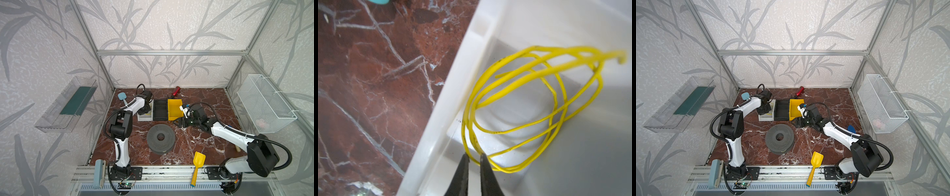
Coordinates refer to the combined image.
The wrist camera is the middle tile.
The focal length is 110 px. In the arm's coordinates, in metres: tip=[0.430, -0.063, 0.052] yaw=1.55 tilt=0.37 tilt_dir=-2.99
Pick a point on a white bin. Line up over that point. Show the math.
White bin: pixel (453, 101)
Where the gripper would land: (475, 138)
Gap right in the picture ≈ -0.007 m
Gap up in the picture ≈ 0.053 m
Picture right, in the arm's axes = (cos(yaw), sin(yaw)) = (cos(1.55), sin(1.55)) = (0.021, 1.000)
Picture up, in the arm's axes = (-sin(yaw), cos(yaw)) = (-1.000, 0.021)
Move = gap right × picture right + gap up × picture up = -0.007 × (0.021, 1.000) + 0.053 × (-1.000, 0.021) = (-0.053, -0.006) m
New position = tip + move = (0.430, -0.063) + (-0.053, -0.006) = (0.377, -0.069) m
Length of the move = √((-0.053)² + (-0.006)²) = 0.053 m
Lined up before moving (within 0.02 m)? 0.053 ≥ 0.02, so no
